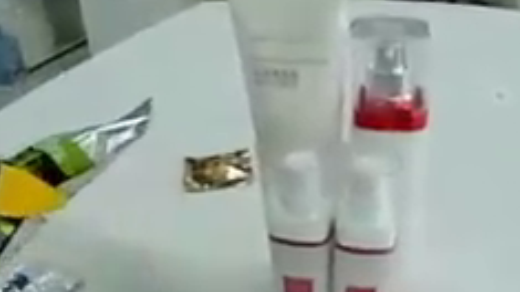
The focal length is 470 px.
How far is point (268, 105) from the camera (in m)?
0.232
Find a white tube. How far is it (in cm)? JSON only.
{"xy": [288, 25], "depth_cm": 20.9}
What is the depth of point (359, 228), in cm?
19.3
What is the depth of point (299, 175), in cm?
19.5
